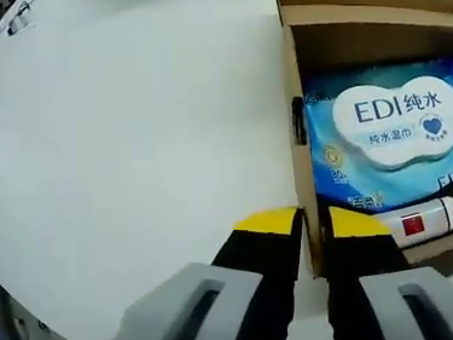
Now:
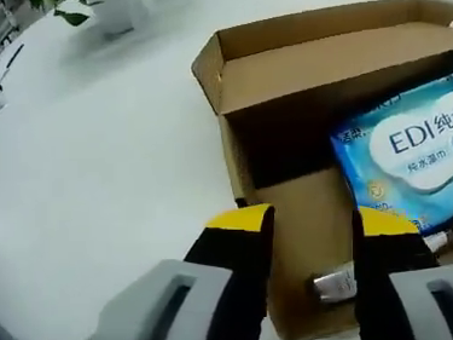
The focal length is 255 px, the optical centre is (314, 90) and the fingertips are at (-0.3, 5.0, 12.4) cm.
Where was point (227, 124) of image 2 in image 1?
[291, 33]
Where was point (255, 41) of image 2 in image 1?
out of view
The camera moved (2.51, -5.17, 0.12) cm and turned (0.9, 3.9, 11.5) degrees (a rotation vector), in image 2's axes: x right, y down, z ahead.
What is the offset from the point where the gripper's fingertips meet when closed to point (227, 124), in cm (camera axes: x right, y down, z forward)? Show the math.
In image 1: (291, 33)
Lens distortion: small
Corrected for the turn = (291, 33) rotated by (-0.9, -3.9, -11.5) degrees = (263, 44)
Parallax in y = 44 - 124 = -80 px
Pixels from centre = 44 - 90 = -46 px
Depth = (focal length × move down - pixels from centre × move ahead) / parallax = (255 × (-5.17) - (-46) × 0.12) / (-80) = (-1318.35 - (-5.52)) / (-80) = -1312.83 / (-80) = 16.4 cm
Right of the camera ≈ -5.8 cm
Down from the camera ≈ 2.3 cm
From the fingertips = (right, down, depth) - fingertips = (-5.8, 2.3, 16.4) - (-0.3, 5.0, 12.4) = (-5.5, -2.7, 4.0) cm
Between the fingers? no
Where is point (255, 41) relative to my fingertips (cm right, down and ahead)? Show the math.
In image 1: out of view, so can't triangulate
Depth by eye ≈ 30.4 cm
Right of the camera ≈ -7.2 cm
Down from the camera ≈ -5.9 cm
From the fingertips = (right, down, depth) - fingertips = (-7.2, -5.9, 30.4) - (-0.3, 5.0, 12.4) = (-6.9, -10.9, 18.0) cm
Between the fingers? no
